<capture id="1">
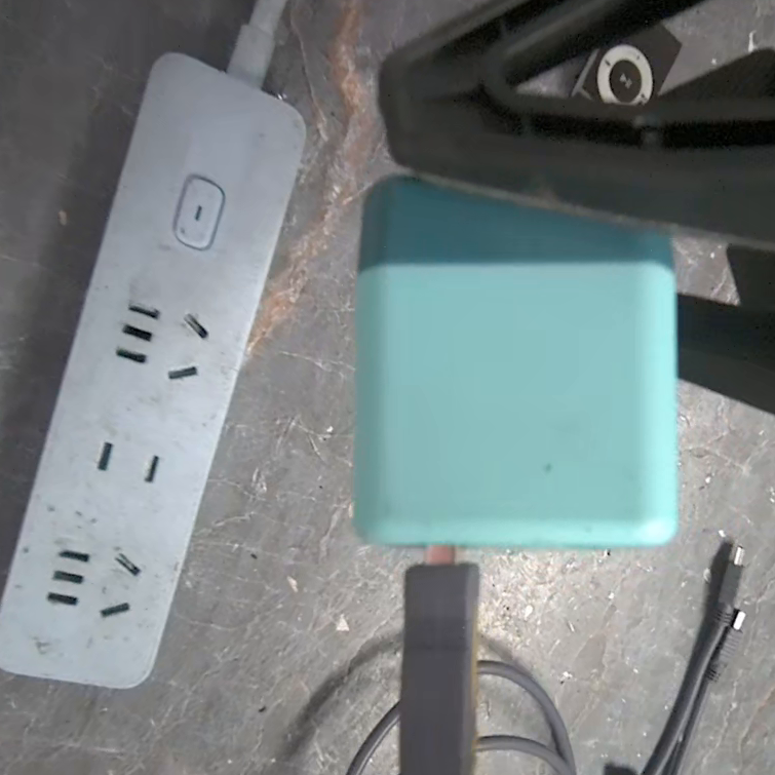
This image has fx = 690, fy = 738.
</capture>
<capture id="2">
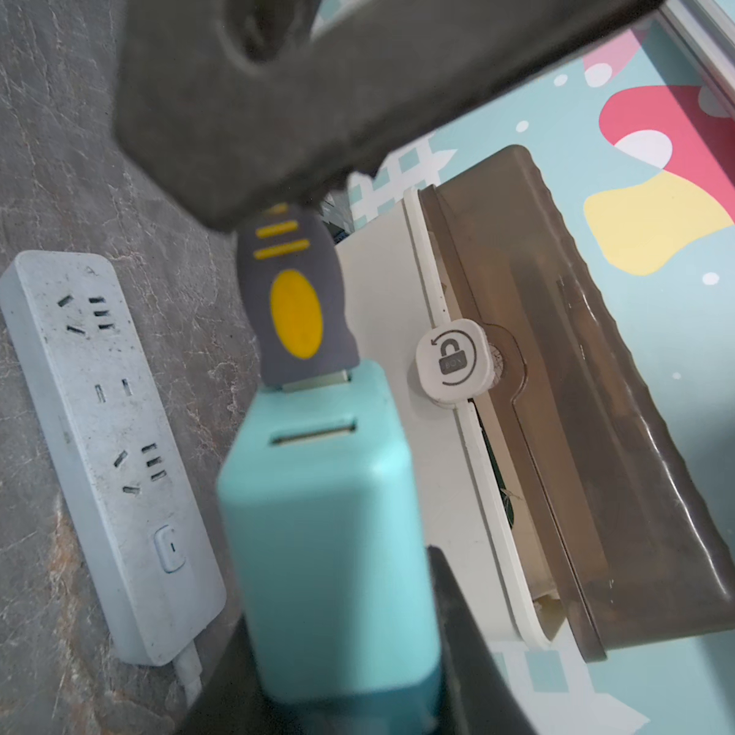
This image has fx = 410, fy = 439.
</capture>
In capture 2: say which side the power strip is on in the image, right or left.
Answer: left
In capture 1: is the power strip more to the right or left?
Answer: left
